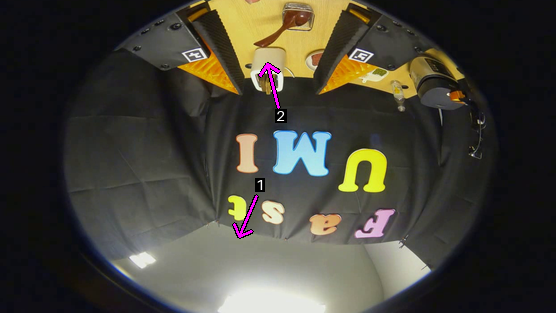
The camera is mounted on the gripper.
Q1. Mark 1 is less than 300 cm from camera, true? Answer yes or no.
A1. yes

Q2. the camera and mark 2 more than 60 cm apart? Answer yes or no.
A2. no

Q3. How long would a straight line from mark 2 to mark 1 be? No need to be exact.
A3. 233 cm

